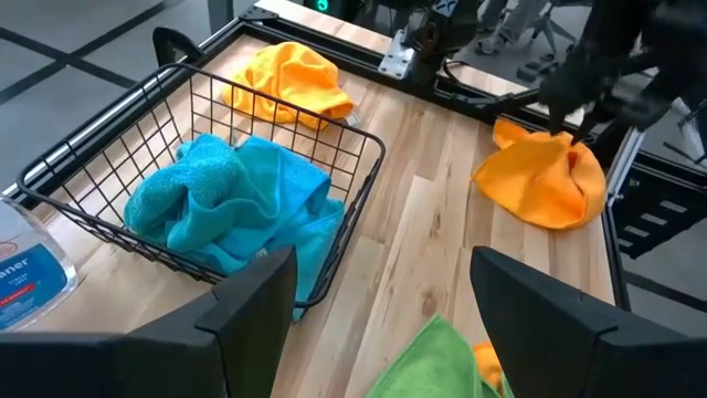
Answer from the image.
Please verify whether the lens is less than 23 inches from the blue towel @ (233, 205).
Yes
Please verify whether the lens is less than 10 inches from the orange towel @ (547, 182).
No
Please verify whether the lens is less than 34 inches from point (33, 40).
No
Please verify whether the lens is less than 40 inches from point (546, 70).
Yes
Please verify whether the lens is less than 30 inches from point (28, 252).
Yes
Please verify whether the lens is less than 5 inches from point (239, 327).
Yes
